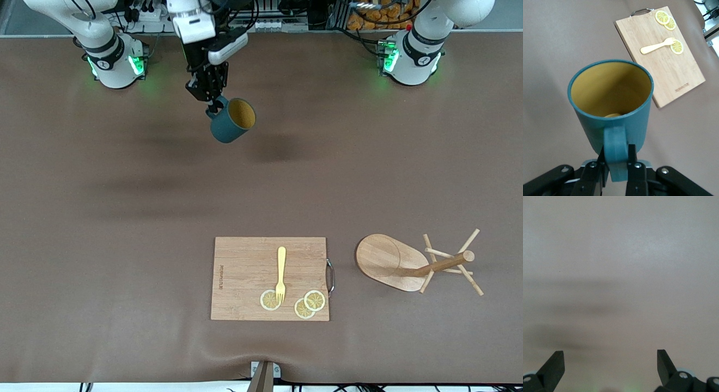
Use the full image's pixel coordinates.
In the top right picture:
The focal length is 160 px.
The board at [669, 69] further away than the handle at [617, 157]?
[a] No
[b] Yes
b
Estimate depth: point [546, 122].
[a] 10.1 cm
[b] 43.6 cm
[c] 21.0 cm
b
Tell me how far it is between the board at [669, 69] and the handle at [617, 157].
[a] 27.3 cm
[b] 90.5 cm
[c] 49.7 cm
c
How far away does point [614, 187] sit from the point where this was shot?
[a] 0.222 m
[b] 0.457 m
b
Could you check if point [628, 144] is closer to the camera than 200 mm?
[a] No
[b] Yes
b
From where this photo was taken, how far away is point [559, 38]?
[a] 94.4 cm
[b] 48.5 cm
b
